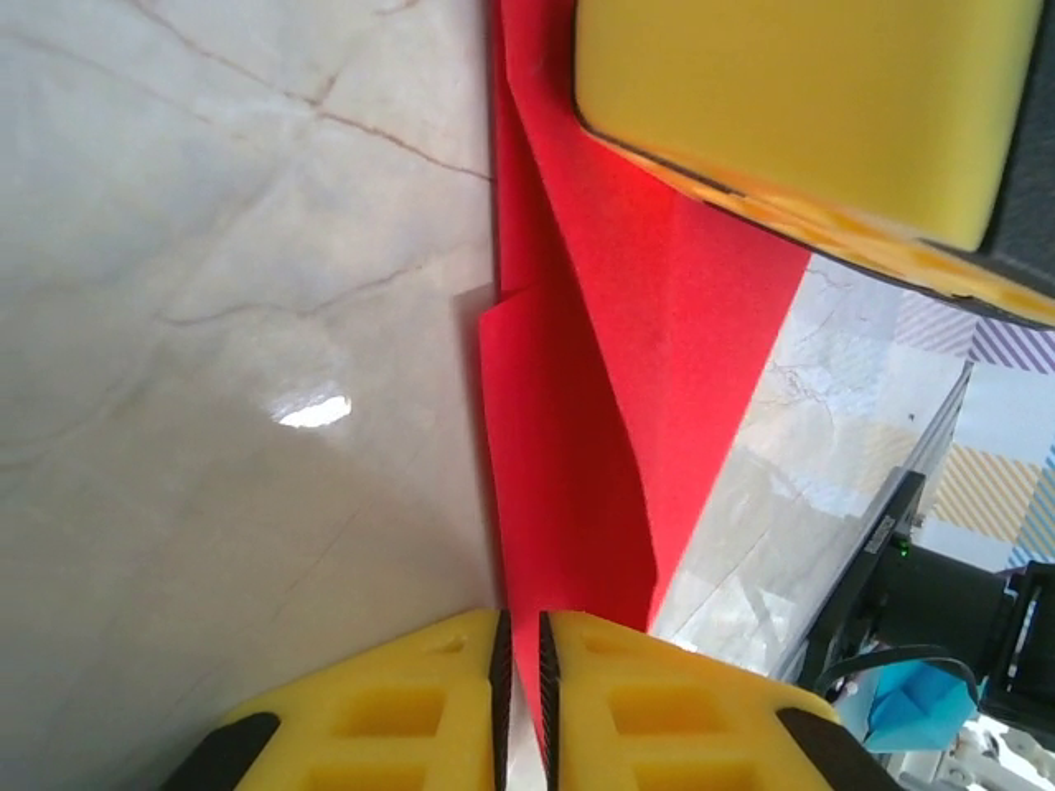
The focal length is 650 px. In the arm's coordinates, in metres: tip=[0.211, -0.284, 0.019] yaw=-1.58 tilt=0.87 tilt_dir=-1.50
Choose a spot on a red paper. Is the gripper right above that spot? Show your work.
Red paper: at (635, 396)
Spot straight below the gripper: (506, 632)
Error right in the picture ≈ 0.026 m
Error up in the picture ≈ 0.030 m
Picture right, in the arm's axes = (cos(yaw), sin(yaw)) = (cos(-1.58), sin(-1.58)) = (-0.009, -1.000)
Picture up, in the arm's axes = (-sin(yaw), cos(yaw)) = (1.000, -0.009)
Move = error right · picture right + error up · picture up = 0.026 · (-0.009, -1.000) + 0.030 · (1.000, -0.009) = (0.030, -0.026) m
Goal = tip + move = (0.211, -0.284) + (0.030, -0.026) = (0.241, -0.310) m
Length of the move = √(0.030² + (-0.026)²) = 0.040 m
Lined up (within 0.02 m)? 0.040 ≥ 0.02, so no
